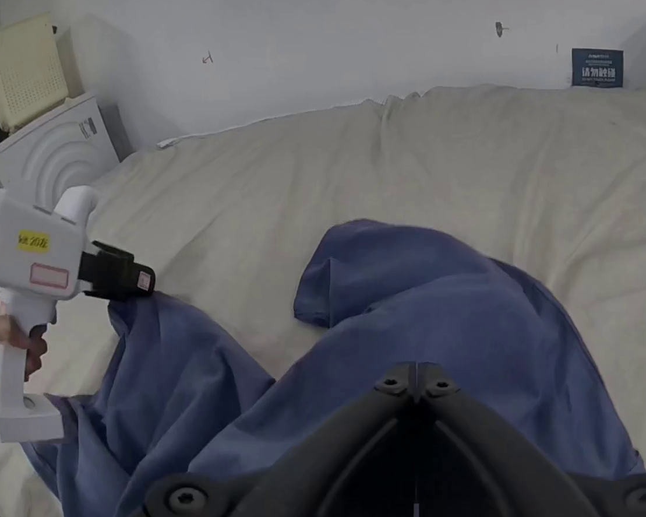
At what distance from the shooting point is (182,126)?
125.7 centimetres

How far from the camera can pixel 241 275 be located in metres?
0.37

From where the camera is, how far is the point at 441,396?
85 mm

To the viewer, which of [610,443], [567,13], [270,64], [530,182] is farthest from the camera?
[270,64]

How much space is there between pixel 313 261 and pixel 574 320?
0.791 ft

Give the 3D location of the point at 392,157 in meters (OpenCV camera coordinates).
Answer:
(0.105, -0.157, 0.490)

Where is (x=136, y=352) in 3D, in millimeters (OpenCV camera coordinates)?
(-191, 95, 301)

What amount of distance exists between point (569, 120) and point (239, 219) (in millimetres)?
594

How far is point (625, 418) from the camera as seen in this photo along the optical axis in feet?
0.44

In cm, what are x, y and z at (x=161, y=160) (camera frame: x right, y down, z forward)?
(-51.4, -27.8, 94.1)

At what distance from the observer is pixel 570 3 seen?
0.53 m

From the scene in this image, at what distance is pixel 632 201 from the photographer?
0.25 m

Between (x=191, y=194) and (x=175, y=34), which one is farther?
(x=175, y=34)

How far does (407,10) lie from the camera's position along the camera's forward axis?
72.9cm

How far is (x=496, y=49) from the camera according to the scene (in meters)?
0.71

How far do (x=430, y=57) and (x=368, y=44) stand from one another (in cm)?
19.1

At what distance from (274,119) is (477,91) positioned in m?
0.59

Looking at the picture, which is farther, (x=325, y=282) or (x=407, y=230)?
(x=325, y=282)

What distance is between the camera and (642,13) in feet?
1.42

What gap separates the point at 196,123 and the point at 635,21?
1.58 m

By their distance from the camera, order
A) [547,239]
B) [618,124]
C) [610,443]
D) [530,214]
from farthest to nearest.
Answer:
[618,124] → [530,214] → [547,239] → [610,443]

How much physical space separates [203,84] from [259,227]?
967mm

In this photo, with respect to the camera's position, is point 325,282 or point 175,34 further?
point 175,34
